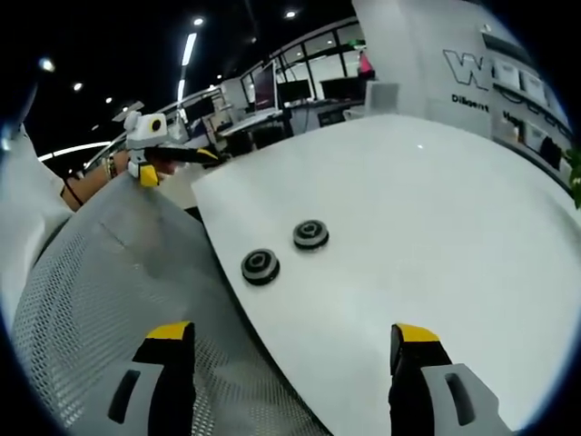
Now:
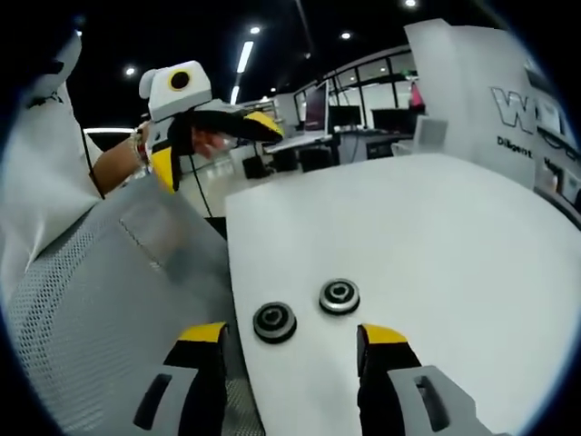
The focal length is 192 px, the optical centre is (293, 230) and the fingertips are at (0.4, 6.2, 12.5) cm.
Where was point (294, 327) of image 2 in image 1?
[277, 266]
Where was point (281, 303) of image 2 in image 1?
[263, 249]
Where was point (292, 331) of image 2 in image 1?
[276, 270]
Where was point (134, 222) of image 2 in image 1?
[114, 223]
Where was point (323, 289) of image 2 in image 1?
[295, 230]
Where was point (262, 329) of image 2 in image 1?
[250, 272]
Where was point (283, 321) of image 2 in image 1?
[267, 262]
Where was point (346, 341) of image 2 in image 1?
[323, 268]
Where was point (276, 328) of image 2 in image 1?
[262, 269]
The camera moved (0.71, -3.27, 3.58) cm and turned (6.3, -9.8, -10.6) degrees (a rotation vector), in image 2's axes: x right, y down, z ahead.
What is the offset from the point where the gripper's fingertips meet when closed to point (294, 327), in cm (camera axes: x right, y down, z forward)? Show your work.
Match in image 1: (277, 266)
Lens distortion: too large to triangulate
Estimated depth ≈ 16.8 cm
Right of the camera ≈ 0.1 cm
Down from the camera ≈ 9.2 cm
From the fingertips = (right, down, depth) − fingertips = (0.1, 9.2, 16.8) − (0.4, 6.2, 12.5) = (-0.3, 3.0, 4.3) cm
Between the fingers? no
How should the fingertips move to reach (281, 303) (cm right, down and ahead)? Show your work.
Match in image 1: (263, 249)
Lens distortion: too large to triangulate
Estimated depth ≈ 18.5 cm
Right of the camera ≈ -1.1 cm
Down from the camera ≈ 7.4 cm
From the fingertips = (right, down, depth) − fingertips = (-1.1, 7.4, 18.5) − (0.4, 6.2, 12.5) = (-1.5, 1.2, 6.0) cm
Between the fingers? no
